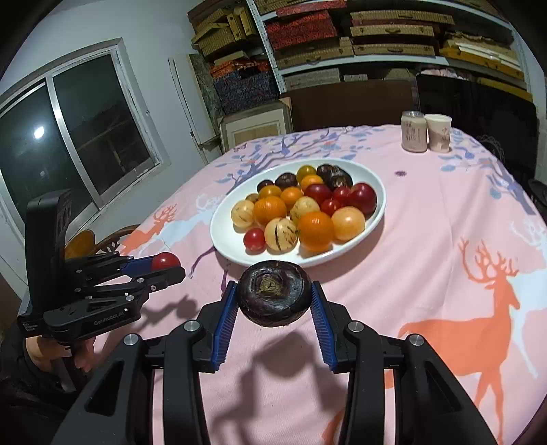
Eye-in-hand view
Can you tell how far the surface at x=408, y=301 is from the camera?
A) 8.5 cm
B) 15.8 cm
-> B
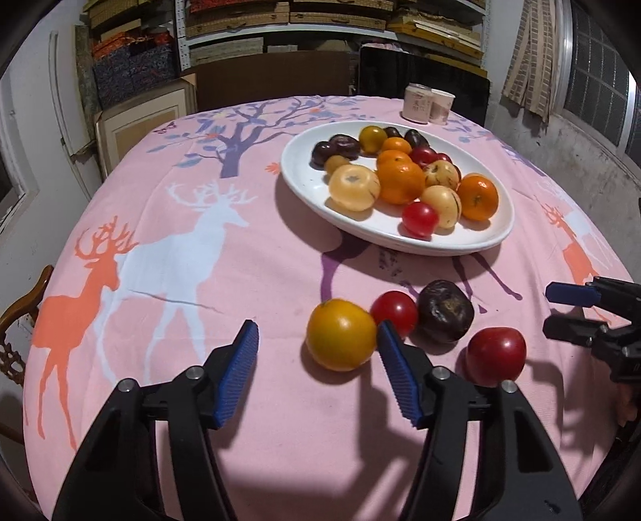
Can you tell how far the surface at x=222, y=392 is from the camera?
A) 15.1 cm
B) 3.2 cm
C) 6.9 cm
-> C
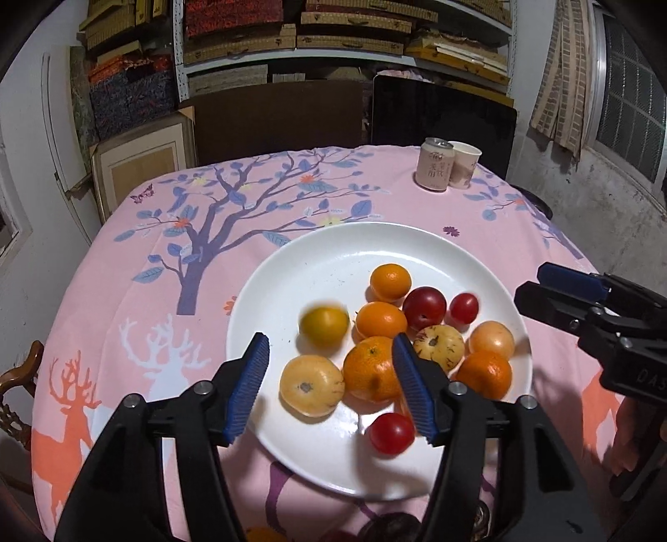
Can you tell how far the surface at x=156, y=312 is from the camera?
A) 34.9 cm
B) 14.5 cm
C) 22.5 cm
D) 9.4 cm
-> C
